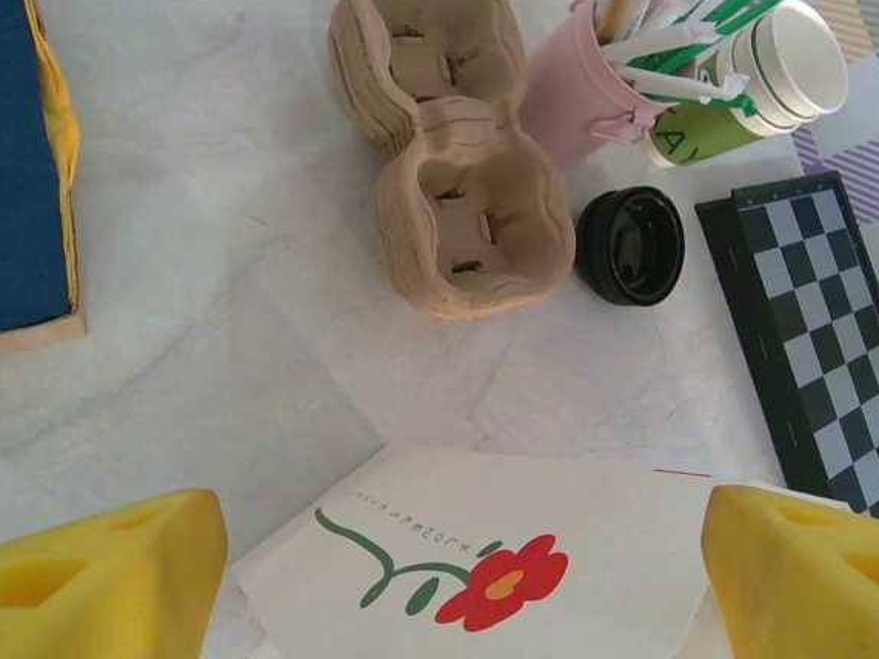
Which side of the blue box at (14, 136) would you tap to send it away from the middle of the picture, right or left?
Right
Were the photo reflected across its vertical midline, where would the loose black lid end up, left or right?
Left
